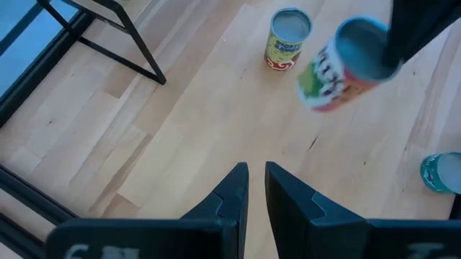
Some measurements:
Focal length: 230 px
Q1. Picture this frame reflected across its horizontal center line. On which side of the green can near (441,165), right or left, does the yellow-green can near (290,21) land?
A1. left

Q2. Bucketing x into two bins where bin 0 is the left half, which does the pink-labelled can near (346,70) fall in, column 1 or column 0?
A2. column 1

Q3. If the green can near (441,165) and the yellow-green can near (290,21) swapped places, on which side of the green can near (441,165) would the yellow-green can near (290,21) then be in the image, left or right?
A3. right

